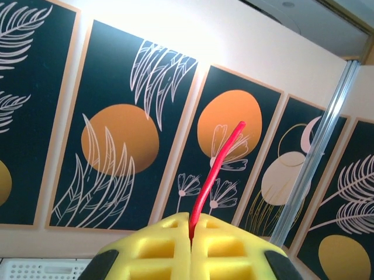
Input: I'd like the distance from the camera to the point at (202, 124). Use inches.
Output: About 30.4 inches.
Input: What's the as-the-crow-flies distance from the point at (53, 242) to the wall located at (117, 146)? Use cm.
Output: About 36.8 centimeters.
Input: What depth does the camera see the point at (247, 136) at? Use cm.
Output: About 84.9 centimeters.
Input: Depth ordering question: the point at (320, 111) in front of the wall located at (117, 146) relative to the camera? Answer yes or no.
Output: No.
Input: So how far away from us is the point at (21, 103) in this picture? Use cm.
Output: About 58.1 centimeters.
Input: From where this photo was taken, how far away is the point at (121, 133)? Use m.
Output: About 0.690 meters.
